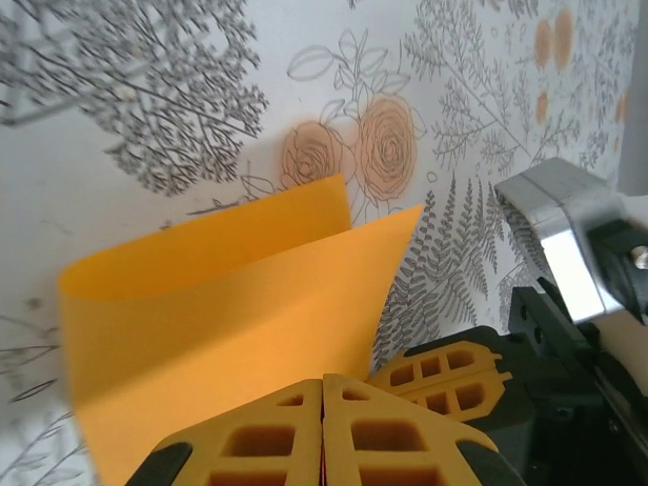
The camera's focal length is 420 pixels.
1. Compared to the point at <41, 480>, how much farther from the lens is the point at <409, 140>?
8.2 cm farther.
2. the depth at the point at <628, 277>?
Roughly 10.6 cm.
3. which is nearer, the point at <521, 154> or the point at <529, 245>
The point at <529, 245> sits closer.
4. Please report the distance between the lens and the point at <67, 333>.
8.7 cm, roughly.
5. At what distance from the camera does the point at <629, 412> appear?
The depth is 12.5 cm.
